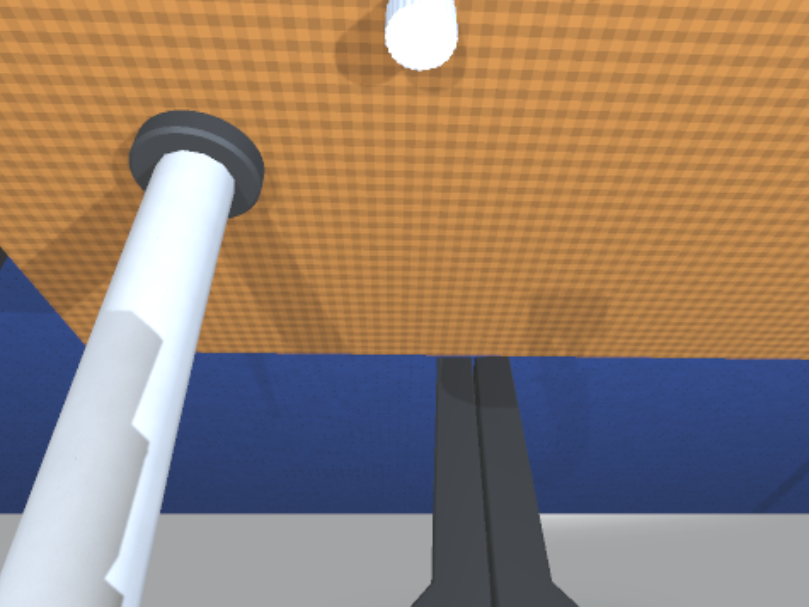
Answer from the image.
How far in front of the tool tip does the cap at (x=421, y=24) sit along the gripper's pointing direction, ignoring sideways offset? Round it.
24 cm more.
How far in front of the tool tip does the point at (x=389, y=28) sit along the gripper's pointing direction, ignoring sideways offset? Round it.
24 cm more.
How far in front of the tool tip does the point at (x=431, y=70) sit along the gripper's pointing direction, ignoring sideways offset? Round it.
27 cm more.
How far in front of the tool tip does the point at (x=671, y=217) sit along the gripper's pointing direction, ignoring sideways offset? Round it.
29 cm more.
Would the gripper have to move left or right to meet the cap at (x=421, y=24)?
Left, judging by the image.
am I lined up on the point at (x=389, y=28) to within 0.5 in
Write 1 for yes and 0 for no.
0
